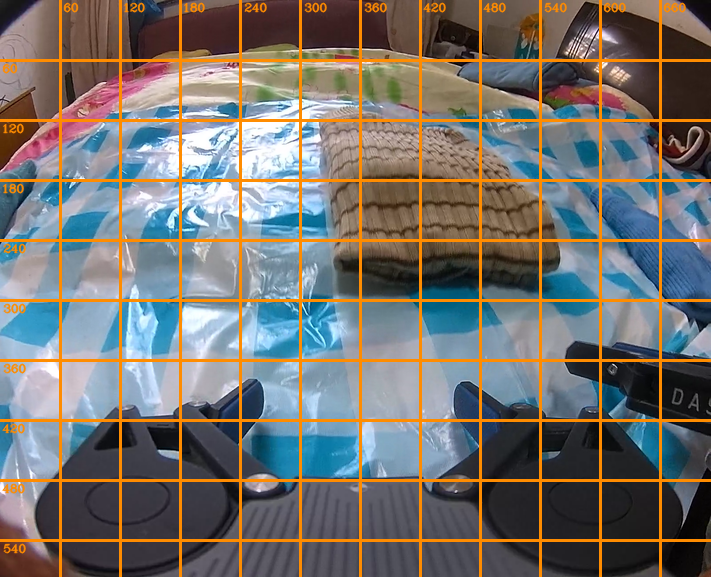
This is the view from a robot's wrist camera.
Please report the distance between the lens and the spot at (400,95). Approx. 557 mm.
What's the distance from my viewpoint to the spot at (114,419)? Approx. 73 mm.
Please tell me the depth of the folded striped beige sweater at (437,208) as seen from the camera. Approx. 250 mm.
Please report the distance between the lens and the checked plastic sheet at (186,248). Approx. 245 mm.
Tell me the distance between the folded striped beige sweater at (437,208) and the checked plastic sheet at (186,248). Approx. 207 mm.
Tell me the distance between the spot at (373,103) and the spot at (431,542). Approx. 611 mm.
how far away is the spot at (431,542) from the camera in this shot Approx. 44 mm.
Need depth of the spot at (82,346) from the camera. Approx. 168 mm.
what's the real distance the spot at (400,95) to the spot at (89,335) Approx. 642 mm.
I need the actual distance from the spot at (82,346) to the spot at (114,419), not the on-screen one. Approx. 152 mm.
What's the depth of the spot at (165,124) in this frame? Approx. 401 mm.
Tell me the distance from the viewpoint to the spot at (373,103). Approx. 506 mm.
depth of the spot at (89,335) Approx. 176 mm.
